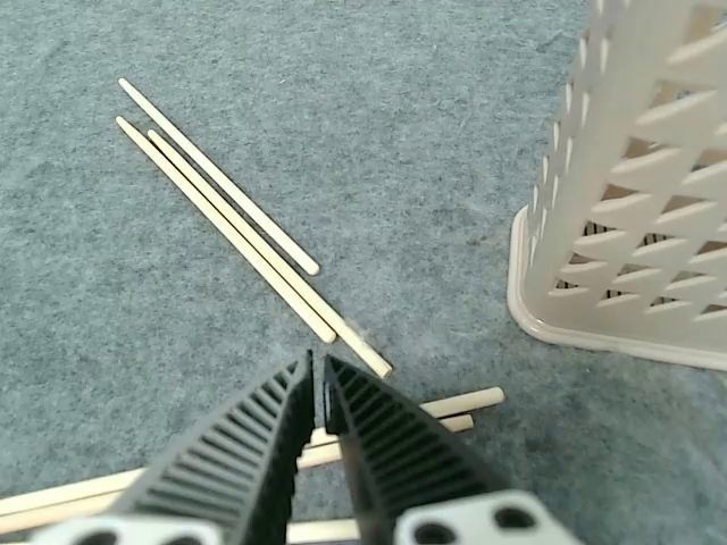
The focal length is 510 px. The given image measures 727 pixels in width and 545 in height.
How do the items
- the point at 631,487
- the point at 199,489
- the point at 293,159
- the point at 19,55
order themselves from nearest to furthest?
the point at 199,489 < the point at 631,487 < the point at 293,159 < the point at 19,55

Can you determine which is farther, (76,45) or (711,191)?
(76,45)

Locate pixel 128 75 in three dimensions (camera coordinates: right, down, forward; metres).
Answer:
(-0.135, -0.116, 0.299)

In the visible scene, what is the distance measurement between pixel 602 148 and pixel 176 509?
0.384ft

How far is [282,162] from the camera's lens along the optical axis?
0.250 meters

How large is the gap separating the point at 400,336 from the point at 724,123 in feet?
0.397

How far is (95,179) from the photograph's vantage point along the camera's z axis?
250 mm

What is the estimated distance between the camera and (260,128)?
26.5 cm

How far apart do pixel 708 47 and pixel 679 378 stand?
4.91 inches

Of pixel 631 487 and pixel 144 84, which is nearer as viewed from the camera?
pixel 631 487

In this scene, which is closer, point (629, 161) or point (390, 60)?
point (629, 161)

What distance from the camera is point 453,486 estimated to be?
0.083 metres

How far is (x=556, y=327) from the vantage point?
0.184 m

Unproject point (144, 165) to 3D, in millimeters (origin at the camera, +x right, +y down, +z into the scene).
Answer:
(-107, -54, 253)

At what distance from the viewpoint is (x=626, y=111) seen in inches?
4.47

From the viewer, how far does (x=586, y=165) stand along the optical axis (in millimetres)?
130

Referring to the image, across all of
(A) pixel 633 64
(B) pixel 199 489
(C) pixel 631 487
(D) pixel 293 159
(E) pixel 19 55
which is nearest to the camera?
(B) pixel 199 489

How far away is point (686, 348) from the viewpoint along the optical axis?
17.7cm

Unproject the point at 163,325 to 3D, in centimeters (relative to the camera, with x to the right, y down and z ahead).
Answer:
(-7.9, 2.0, 20.3)

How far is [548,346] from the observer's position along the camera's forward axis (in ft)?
0.621

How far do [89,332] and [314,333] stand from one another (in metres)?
0.089

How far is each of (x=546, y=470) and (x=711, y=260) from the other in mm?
81

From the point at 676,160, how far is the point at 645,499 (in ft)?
0.352
